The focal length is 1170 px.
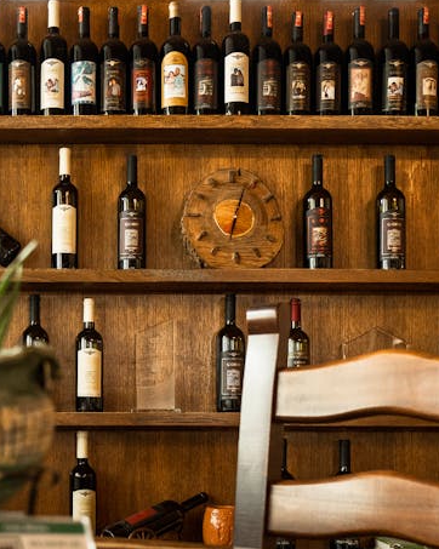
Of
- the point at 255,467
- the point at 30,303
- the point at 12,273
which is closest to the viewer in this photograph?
the point at 12,273

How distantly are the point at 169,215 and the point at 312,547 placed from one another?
926 mm

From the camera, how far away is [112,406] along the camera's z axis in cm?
305

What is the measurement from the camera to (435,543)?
47.0 inches

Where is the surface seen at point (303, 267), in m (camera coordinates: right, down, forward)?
(0.22, -0.02, 3.08)

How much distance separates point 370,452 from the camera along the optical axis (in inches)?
120

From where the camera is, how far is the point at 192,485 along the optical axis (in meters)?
3.04

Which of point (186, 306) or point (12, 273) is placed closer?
point (12, 273)

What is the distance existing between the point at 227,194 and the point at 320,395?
1.78m

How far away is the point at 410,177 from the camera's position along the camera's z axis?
3.11 meters

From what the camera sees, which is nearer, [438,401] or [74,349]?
[438,401]

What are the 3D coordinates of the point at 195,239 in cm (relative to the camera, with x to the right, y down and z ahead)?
(-6, -9, 300)

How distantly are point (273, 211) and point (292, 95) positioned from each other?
302 mm

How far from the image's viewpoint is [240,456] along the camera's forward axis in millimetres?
1369

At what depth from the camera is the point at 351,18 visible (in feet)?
10.3

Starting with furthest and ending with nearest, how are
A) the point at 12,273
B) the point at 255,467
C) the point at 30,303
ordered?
the point at 30,303, the point at 255,467, the point at 12,273

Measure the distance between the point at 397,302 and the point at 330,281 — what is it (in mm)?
275

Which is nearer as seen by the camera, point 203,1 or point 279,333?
point 279,333

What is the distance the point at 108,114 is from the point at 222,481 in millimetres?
985

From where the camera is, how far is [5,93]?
306cm

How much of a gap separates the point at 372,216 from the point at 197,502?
870 millimetres

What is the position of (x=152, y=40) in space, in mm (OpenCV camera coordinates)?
(-177, -617, 3085)

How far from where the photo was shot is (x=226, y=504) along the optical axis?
3.00 meters
